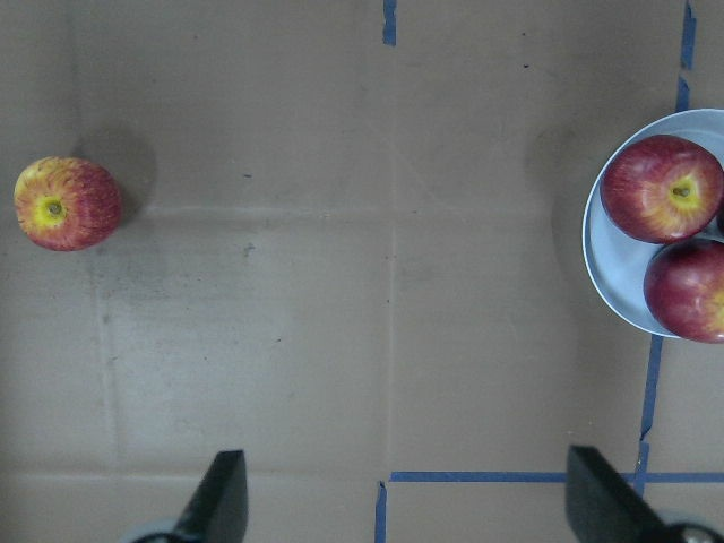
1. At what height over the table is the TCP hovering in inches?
approx. 11.4 inches
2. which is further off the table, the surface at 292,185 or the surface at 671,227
the surface at 671,227
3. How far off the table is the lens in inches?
approx. 17.3 inches
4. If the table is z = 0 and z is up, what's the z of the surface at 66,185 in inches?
approx. 2.4 inches
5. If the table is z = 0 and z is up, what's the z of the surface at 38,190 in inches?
approx. 2.5 inches
